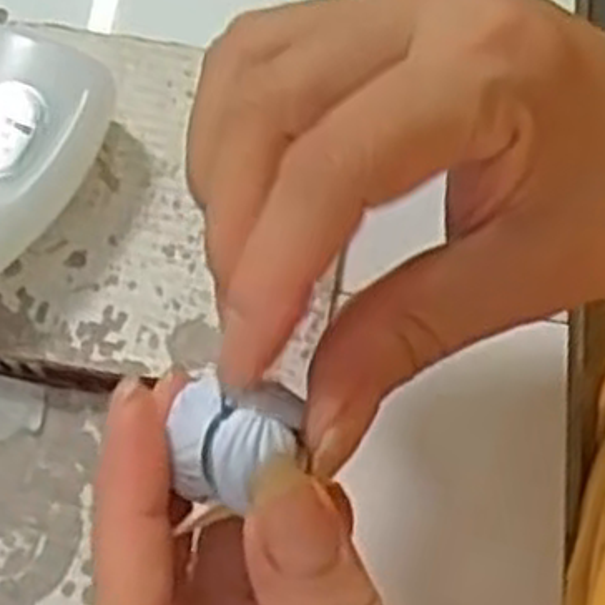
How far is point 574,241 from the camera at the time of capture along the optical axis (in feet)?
0.77

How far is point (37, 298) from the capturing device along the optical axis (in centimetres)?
32.2

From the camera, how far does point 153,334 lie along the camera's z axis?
0.32 m

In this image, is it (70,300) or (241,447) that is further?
(70,300)

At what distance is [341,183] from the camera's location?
0.675 feet

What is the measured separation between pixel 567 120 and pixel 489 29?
2.3 centimetres

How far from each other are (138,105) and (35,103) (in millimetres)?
42

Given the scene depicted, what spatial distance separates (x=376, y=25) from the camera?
22.6cm

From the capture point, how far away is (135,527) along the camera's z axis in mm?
213

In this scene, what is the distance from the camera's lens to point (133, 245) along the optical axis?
0.33 meters

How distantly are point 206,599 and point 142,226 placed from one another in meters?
0.12

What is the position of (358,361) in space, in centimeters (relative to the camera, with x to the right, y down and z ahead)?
(1.0, 1.1, 22.5)

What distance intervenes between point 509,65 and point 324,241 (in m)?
0.04

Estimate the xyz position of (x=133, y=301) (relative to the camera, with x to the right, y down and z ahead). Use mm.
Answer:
(-47, 0, 325)

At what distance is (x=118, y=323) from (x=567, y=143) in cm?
14.5

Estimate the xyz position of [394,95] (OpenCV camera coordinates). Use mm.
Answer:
(16, -36, 207)

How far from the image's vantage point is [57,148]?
30.9 cm

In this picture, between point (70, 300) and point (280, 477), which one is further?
point (70, 300)

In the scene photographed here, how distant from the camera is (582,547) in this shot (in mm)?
304
